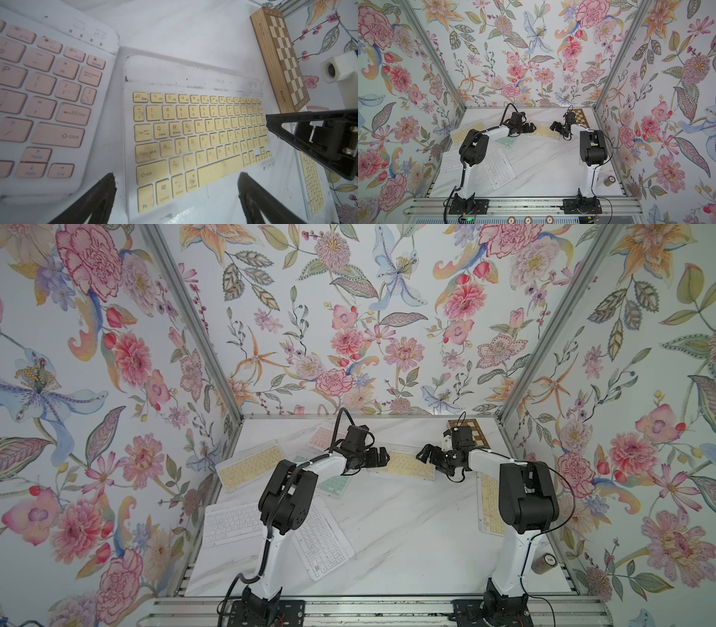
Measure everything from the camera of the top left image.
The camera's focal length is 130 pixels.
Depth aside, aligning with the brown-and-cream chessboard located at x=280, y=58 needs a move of 0.238 m to the right and 0.057 m up.
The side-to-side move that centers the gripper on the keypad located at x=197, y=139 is 0.024 m to the right.
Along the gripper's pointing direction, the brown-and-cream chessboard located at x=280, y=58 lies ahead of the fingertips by 0.244 m.
